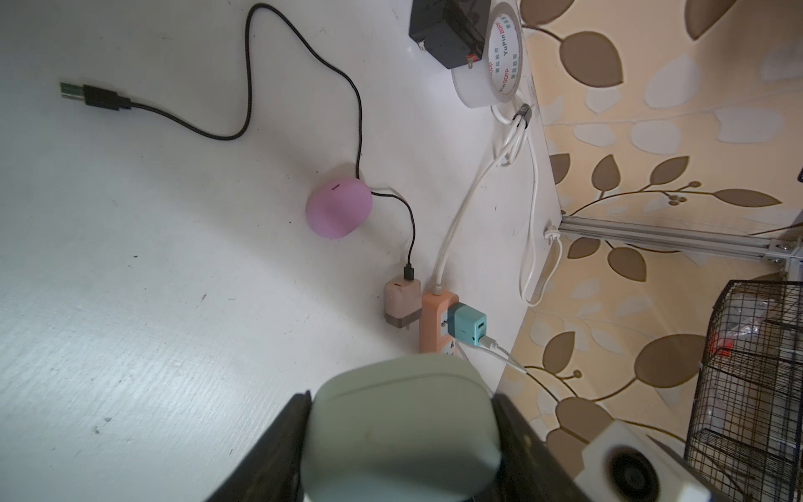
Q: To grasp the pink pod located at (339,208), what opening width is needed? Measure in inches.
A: roughly 2.3 inches
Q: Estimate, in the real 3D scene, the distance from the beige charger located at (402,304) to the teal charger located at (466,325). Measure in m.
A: roughly 0.094 meters
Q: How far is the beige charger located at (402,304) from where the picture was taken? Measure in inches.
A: roughly 12.3 inches
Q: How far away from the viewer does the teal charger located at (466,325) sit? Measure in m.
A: roughly 0.349 meters
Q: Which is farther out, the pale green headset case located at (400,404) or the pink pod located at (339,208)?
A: the pink pod
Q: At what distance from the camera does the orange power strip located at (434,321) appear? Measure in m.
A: roughly 0.363 meters
